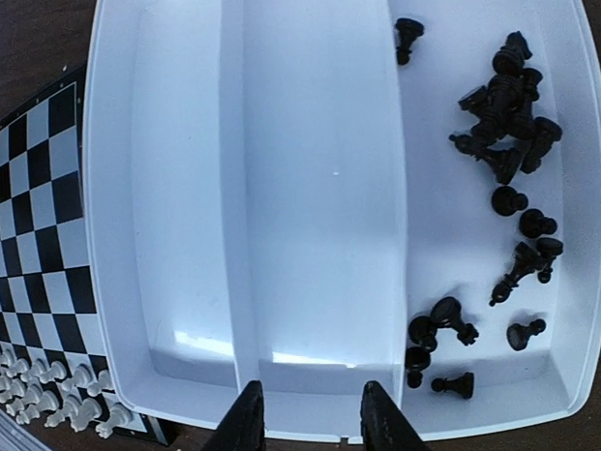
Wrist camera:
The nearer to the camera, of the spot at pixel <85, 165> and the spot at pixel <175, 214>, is the spot at pixel <85, 165>.
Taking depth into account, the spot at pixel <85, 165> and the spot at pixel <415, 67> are 0.183m apart.
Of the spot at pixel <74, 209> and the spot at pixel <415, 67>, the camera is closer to the spot at pixel <415, 67>.
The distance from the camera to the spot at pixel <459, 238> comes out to 0.155m.
